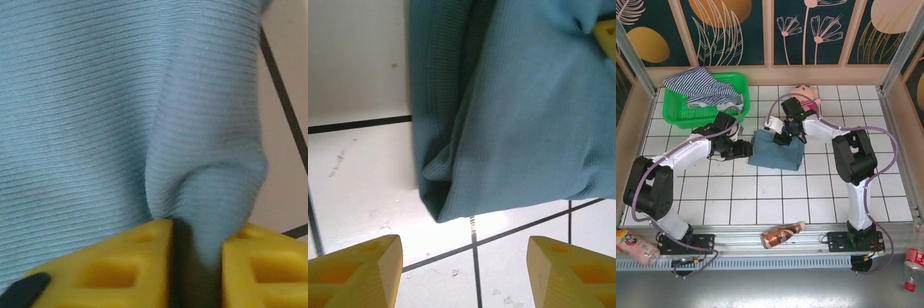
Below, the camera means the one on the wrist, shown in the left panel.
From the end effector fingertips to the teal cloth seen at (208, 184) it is 2.3 centimeters.
